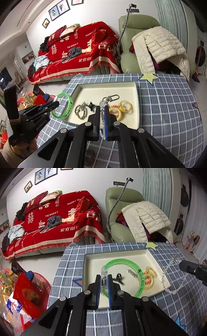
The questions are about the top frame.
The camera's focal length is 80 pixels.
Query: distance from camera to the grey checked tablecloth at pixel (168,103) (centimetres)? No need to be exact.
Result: approx. 23 centimetres
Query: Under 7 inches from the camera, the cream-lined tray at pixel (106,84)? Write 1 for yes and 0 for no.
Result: 0
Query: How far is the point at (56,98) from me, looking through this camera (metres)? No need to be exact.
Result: approx. 0.22 metres
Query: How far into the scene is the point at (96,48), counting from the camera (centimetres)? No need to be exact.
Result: approx. 85 centimetres
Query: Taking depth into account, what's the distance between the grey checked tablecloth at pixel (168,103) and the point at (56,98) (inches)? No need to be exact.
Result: approx. 16 inches
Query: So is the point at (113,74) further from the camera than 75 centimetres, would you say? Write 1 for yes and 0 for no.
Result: 0
